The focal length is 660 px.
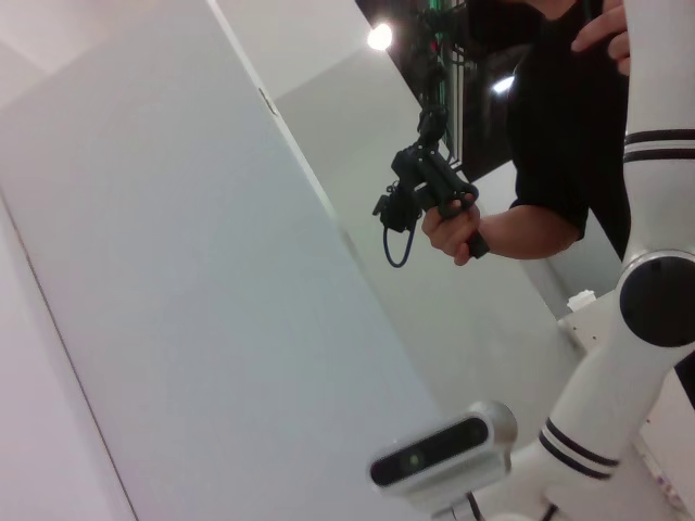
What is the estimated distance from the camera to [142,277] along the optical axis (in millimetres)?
855

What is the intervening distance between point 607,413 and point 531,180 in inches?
23.72

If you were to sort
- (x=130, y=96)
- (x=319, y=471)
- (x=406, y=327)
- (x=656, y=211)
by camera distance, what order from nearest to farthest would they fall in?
(x=656, y=211) → (x=319, y=471) → (x=130, y=96) → (x=406, y=327)

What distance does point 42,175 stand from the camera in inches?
35.83

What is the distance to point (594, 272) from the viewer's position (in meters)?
3.154

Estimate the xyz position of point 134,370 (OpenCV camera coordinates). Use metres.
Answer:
(-0.261, 0.134, 0.840)

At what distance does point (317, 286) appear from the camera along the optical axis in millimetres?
802

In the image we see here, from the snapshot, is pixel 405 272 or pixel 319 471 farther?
pixel 405 272

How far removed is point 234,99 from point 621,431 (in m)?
0.624

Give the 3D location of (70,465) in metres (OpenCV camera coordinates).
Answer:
(-0.306, 0.227, 0.754)

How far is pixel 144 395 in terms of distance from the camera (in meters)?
0.832

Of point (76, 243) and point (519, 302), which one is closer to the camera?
point (76, 243)

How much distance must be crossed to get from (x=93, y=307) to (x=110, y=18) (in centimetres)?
124.0

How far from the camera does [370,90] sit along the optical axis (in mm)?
1906

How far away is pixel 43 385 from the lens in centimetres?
79.2

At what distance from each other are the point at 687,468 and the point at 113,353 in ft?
4.458

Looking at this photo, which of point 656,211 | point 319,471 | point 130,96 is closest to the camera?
point 656,211

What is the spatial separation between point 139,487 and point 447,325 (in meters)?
1.040

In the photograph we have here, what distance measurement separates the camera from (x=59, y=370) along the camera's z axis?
2.734ft

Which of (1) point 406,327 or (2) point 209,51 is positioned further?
(1) point 406,327

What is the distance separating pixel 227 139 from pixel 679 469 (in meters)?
1.352

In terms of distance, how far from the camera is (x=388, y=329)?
777 mm

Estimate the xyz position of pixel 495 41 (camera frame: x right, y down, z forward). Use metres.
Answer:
(0.278, -0.402, 1.199)
